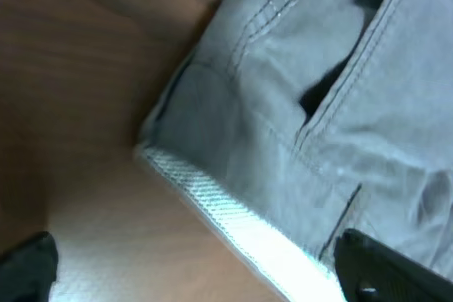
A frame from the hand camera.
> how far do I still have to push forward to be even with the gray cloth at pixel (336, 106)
The along-axis distance from the fingertips to the gray cloth at pixel (336, 106) works out to 0.070 meters.
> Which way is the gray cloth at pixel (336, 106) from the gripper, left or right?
The gray cloth at pixel (336, 106) lies to the gripper's right.
